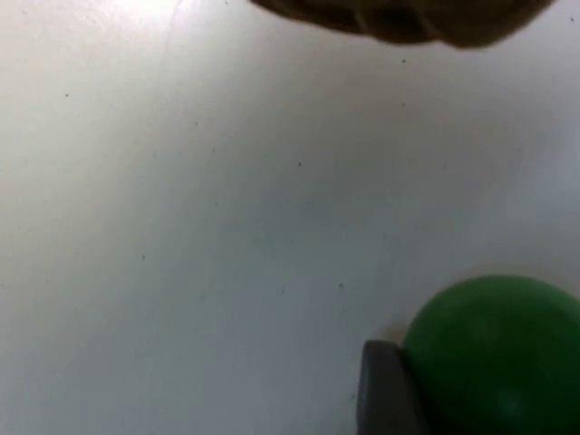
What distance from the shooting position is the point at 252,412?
143 millimetres

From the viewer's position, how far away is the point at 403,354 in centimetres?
11.1

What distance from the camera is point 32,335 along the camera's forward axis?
0.163 metres

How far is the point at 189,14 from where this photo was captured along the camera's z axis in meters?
0.207

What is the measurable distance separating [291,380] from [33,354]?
0.249 feet

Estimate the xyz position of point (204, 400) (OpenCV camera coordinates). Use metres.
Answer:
(-0.022, 0.044, 0.146)

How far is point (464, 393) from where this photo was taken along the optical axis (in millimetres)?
101

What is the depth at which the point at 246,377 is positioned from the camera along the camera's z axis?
0.147 m

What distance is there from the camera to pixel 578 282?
0.138 meters

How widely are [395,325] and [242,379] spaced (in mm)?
43

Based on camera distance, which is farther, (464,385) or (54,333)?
(54,333)

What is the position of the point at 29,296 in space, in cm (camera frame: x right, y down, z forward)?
(-7.9, 1.9, 16.9)

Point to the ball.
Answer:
(498,354)

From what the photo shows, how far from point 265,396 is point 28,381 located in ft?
0.225

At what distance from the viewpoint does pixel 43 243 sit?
177 mm

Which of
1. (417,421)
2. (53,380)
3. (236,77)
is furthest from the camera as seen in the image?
(236,77)

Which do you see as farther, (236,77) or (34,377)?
(236,77)
